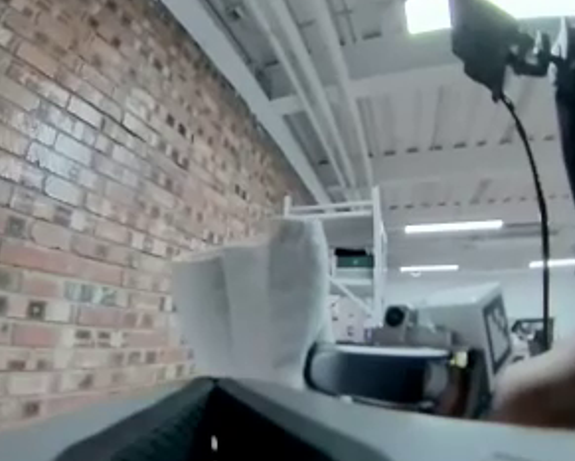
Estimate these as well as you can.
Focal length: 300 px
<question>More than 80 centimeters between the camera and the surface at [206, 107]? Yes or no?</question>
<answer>yes</answer>
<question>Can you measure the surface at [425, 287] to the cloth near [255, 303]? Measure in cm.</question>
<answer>502.1 centimeters</answer>
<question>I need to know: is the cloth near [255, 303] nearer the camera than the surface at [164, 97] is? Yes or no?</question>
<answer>yes</answer>
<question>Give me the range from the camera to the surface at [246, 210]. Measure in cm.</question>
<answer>153.5 centimeters</answer>
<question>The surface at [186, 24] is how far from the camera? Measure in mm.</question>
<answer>1070 millimeters</answer>
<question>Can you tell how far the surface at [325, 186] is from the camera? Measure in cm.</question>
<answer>329.4 centimeters</answer>
